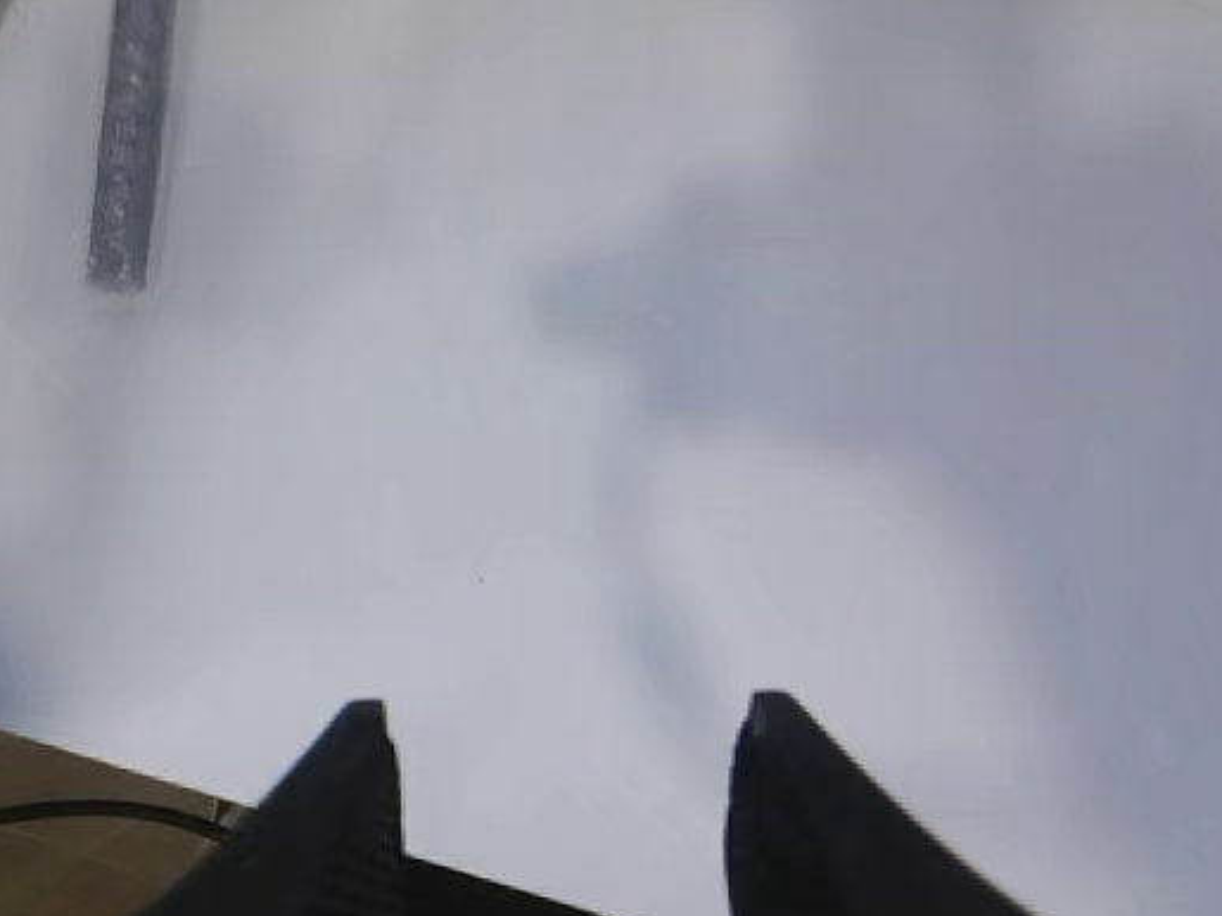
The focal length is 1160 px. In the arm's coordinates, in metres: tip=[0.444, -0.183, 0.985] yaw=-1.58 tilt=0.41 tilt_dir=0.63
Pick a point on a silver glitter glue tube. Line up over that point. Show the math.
Silver glitter glue tube: at (148, 5)
Where the gripper would land: (729, 505)
Offset right in the image ≈ -0.174 m
Offset up in the image ≈ 0.143 m
Image right, in the arm's axes = (cos(yaw), sin(yaw)) = (cos(-1.58), sin(-1.58)) = (-0.009, -1.000)
Image up, in the arm's axes = (-sin(yaw), cos(yaw)) = (1.000, -0.009)
Move = offset right * image right + offset up * image up = -0.174 * (-0.009, -1.000) + 0.143 * (1.000, -0.009) = (0.145, 0.173) m
Goal = tip + move = (0.444, -0.183) + (0.145, 0.173) = (0.589, -0.010) m
Distance to move = sqrt(0.145^2 + 0.173^2) = 0.226 m
Lined up before moving (within 0.02 m)? 0.226 >= 0.02, so no
